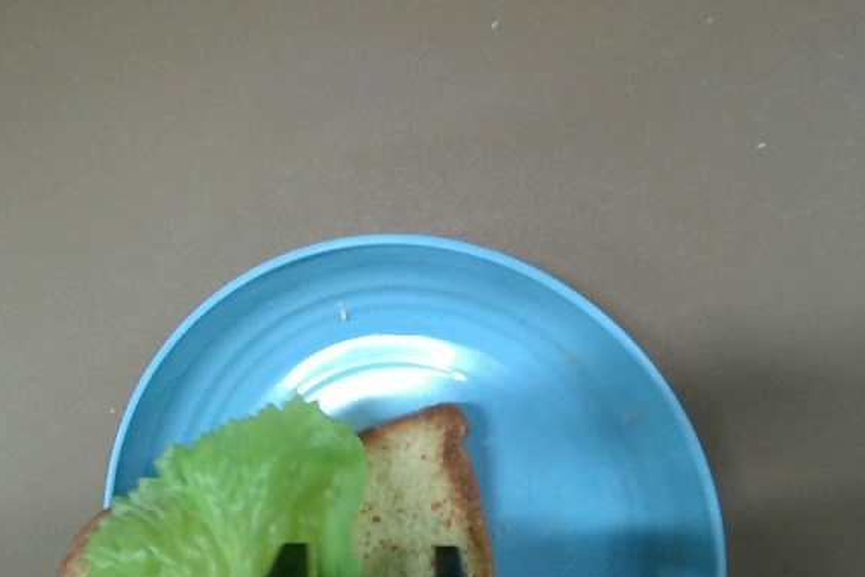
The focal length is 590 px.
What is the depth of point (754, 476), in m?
0.187
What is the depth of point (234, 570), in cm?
15.8
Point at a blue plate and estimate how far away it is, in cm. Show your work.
Pixel: (381, 327)
Edges: (173, 334), (720, 515)
Size in the image = sqrt((720 - 173)^2 + (515 - 334)^2) = 576 px
Actual size ≈ 17.8 cm
Depth = focal length * actual size / size in the image = 590 * 17.8 / 576 = 18.2 cm
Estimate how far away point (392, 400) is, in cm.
20.2
